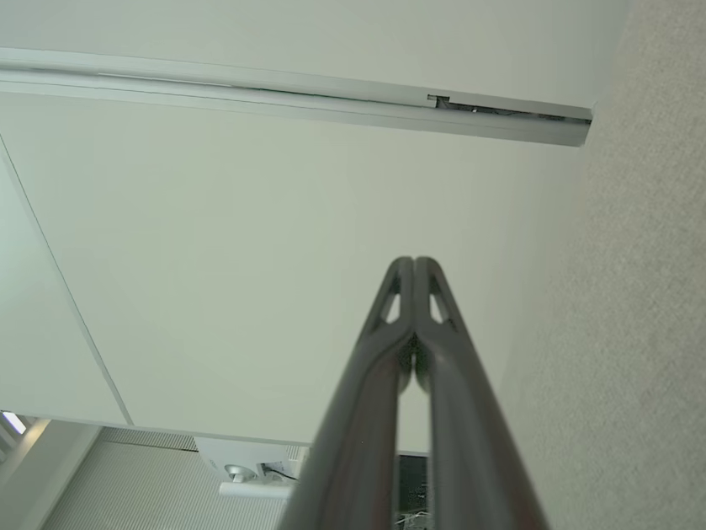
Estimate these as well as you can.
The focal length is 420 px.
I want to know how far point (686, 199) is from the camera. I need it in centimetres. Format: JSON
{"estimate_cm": 19}
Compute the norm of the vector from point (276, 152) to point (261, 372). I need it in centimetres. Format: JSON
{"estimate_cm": 62}
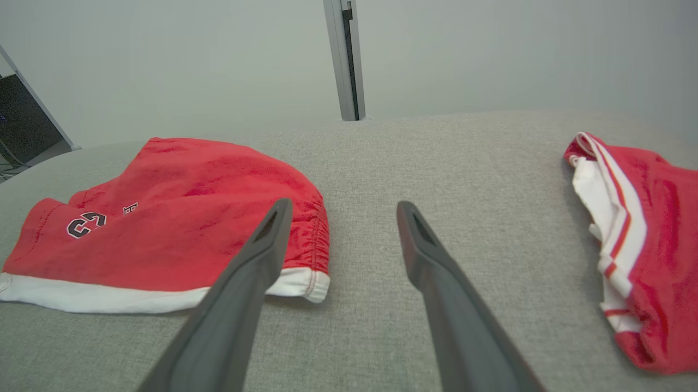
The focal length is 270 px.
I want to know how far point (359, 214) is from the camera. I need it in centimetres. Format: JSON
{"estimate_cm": 22}
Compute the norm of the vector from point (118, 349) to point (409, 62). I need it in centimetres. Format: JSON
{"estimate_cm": 65}
